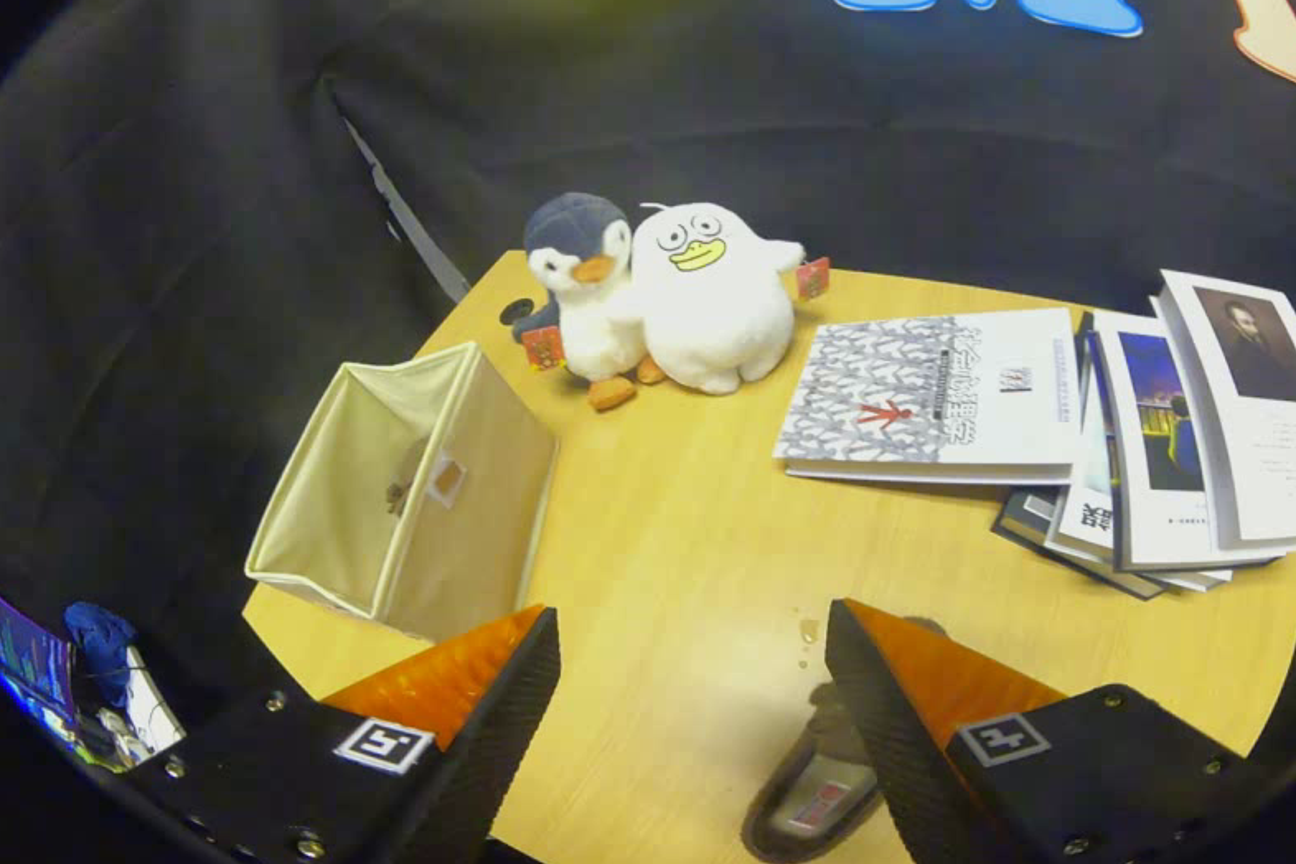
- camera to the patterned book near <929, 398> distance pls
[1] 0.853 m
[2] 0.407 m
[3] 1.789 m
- [2] 0.407 m
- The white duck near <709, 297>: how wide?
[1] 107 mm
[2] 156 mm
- [2] 156 mm
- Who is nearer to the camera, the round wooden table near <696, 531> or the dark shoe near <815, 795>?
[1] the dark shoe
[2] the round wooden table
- [1] the dark shoe
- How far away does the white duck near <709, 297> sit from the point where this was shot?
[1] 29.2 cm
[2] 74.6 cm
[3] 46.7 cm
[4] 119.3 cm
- [3] 46.7 cm
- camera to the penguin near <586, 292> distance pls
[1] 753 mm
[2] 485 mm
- [2] 485 mm
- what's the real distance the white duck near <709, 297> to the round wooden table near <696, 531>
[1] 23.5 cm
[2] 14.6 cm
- [1] 23.5 cm
